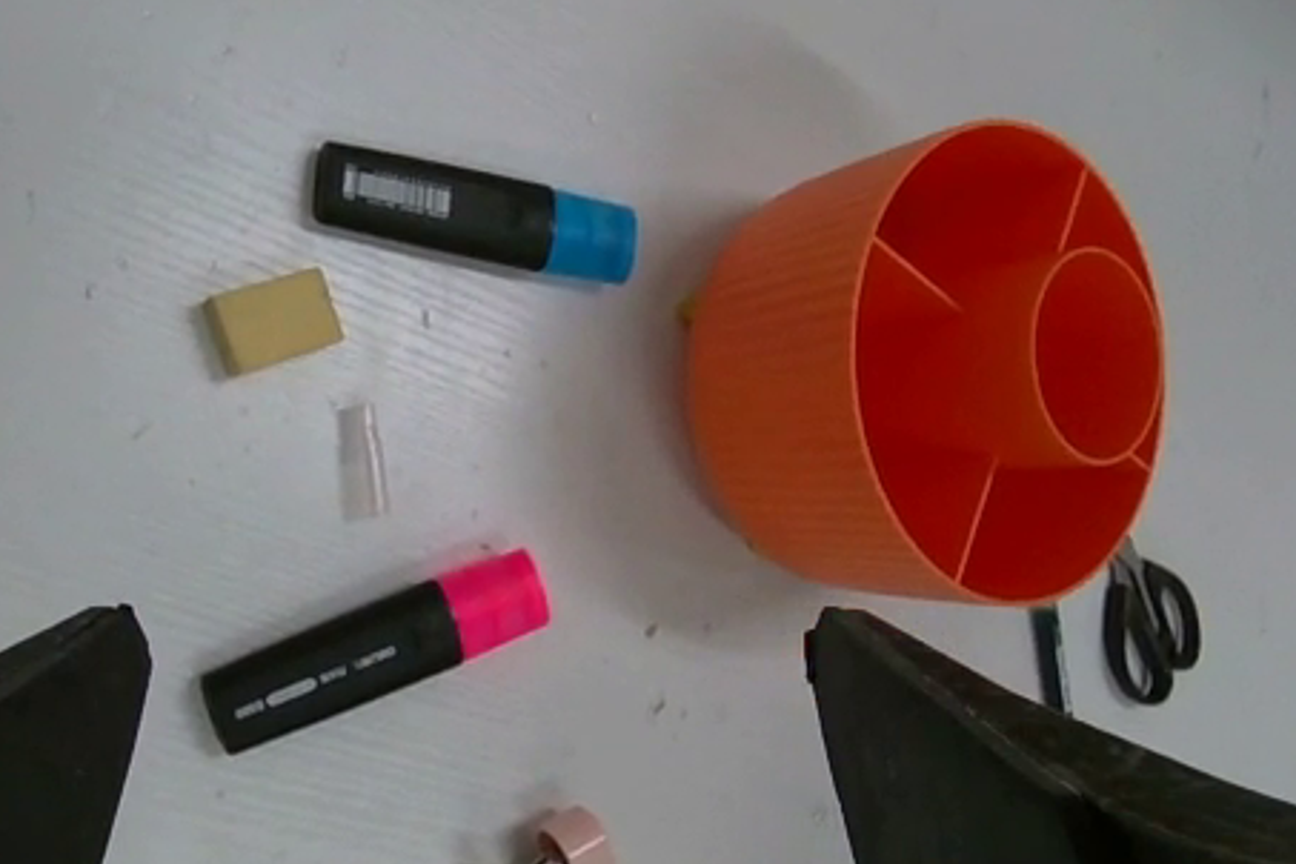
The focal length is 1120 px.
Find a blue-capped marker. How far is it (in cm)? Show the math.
Pixel: (444, 207)
Edges: (465, 257), (483, 173)
Span in pixels = sqrt((483 - 465)^2 + (257 - 173)^2) = 86 px
Actual span: about 2.5 cm
Depth = focal length * actual span / span in pixels = 1120 * 2.5 / 86 = 32.6 cm
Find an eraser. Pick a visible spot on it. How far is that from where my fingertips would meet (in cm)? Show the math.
Where the fingertips would meet: pixel (475, 630), depth: about 14.9 cm
Eraser: pixel (267, 321), depth: about 30.4 cm
Forward = object depth - fingertip depth = 30.4 - 14.9 = 15.5 cm
Right of the fingertips: about -6.3 cm
Down from the fingertips: about -6.7 cm
Distance = sqrt(forward^2 + right^2 + down^2) = sqrt(15.5^2 + (-6.3)^2 + (-6.7)^2) = 18.0 cm
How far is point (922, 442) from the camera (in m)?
0.339
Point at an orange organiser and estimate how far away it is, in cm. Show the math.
Pixel: (928, 370)
Edges: (688, 363), (1162, 363)
Span in pixels = 1162 - 688 = 474 px
Actual span: about 14.0 cm
Depth = focal length * actual span / span in pixels = 1120 * 14.0 / 474 = 33.1 cm
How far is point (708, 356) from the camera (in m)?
0.357
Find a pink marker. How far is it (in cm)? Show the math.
Pixel: (350, 662)
Edges: (209, 718), (543, 581)
Span in pixels = sqrt((543 - 209)^2 + (718 - 581)^2) = 361 px
Actual span: about 10.5 cm
Depth = focal length * actual span / span in pixels = 1120 * 10.5 / 361 = 32.6 cm
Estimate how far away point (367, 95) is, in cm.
33.2
